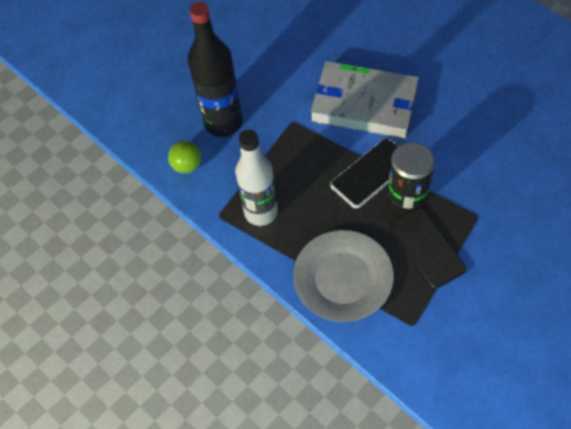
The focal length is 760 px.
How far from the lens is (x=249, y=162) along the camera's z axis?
1.208m

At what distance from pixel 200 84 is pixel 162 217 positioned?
111.4 cm

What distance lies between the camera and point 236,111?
1.419m

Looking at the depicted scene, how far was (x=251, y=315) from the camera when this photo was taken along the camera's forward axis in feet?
7.286

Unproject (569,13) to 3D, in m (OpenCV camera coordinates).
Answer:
(1.035, -0.734, 2.718)

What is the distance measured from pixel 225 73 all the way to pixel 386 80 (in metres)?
0.336

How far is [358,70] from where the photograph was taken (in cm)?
148.4

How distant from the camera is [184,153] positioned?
1.383 metres

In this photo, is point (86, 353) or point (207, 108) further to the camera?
point (86, 353)

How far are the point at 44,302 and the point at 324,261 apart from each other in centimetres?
124.8

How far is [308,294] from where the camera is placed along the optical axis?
127.9 cm

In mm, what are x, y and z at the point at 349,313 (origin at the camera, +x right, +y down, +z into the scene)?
(106, 165, 1257)

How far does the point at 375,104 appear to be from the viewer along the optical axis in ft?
4.731

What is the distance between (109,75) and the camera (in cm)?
154.9

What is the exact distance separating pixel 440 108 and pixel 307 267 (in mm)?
430
